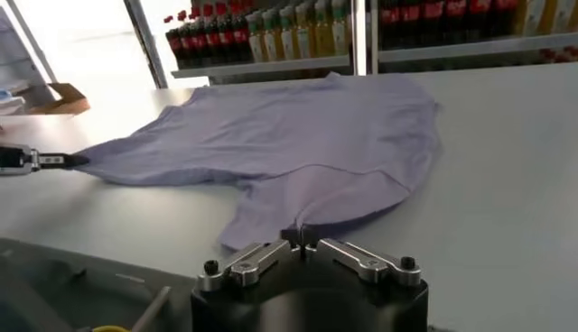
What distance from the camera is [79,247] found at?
0.332 m

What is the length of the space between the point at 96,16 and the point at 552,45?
2.656 m

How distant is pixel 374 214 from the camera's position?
0.999 feet

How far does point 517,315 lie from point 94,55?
293.5 centimetres

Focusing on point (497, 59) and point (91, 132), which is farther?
point (497, 59)

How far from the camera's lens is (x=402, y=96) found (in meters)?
0.552

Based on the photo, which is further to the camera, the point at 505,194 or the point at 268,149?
the point at 268,149

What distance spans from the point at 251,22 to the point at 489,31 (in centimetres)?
89.2

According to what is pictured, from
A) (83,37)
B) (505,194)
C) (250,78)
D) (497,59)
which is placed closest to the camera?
(505,194)

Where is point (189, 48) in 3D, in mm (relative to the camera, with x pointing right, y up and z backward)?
(-486, 563, -1389)

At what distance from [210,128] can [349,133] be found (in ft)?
0.889

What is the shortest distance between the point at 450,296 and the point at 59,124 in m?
0.940

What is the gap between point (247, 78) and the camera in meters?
1.597

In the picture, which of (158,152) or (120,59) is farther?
(120,59)

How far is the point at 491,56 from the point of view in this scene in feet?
3.943

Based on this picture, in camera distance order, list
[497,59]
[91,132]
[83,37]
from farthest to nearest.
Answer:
[83,37]
[497,59]
[91,132]

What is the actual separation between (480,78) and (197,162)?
0.549 metres

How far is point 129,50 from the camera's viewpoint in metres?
2.214

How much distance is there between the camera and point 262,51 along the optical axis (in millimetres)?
1290

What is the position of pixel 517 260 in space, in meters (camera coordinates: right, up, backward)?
(0.186, -0.076, -0.241)

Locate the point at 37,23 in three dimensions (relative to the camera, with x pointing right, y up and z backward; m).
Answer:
(-2.039, 1.149, -2.354)

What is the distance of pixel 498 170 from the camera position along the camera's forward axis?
0.340 m

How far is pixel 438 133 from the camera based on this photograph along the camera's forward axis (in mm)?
428
